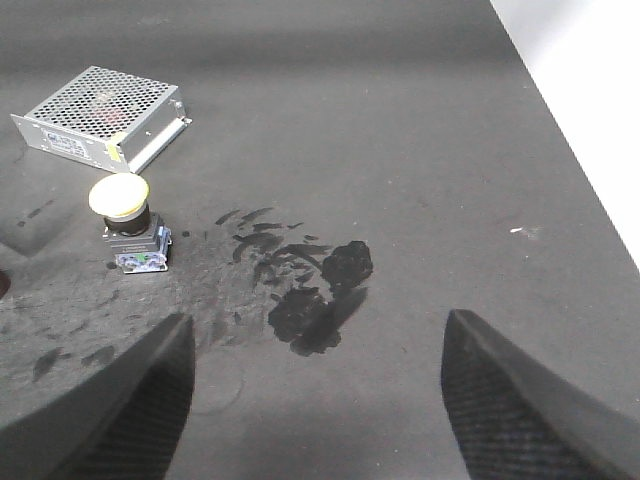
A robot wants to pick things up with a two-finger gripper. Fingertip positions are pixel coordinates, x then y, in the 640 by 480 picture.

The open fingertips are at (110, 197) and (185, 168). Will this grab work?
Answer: No

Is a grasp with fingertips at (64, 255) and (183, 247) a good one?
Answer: No

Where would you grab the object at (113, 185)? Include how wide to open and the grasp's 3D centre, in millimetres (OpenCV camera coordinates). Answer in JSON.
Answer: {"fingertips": [[88, 237], [171, 204]], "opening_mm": 61, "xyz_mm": [-138, -2, 363]}

